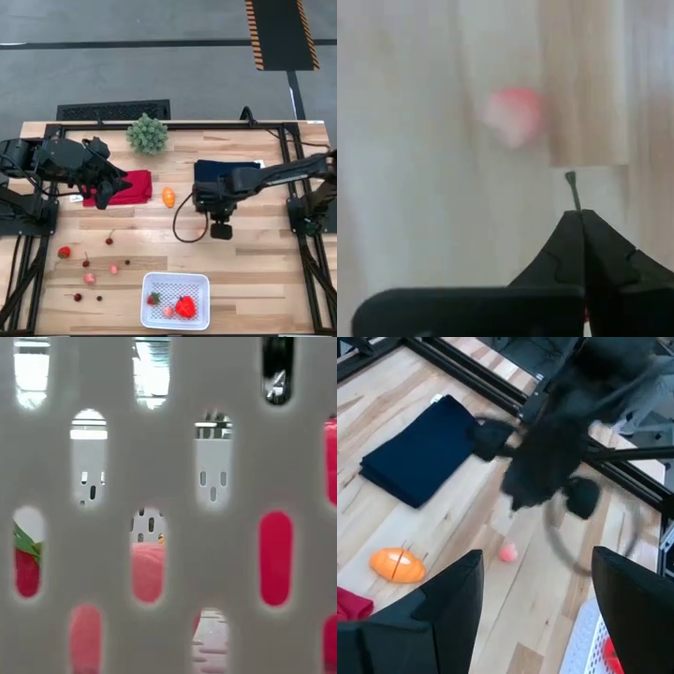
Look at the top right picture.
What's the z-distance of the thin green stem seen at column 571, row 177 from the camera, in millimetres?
176 millimetres.
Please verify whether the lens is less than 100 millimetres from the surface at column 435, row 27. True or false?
False.
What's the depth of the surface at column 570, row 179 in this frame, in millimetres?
177 millimetres.
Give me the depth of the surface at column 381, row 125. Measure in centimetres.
20.3 centimetres.
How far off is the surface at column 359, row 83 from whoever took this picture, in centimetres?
20.0 centimetres.
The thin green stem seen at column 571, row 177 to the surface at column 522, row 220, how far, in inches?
1.6 inches.
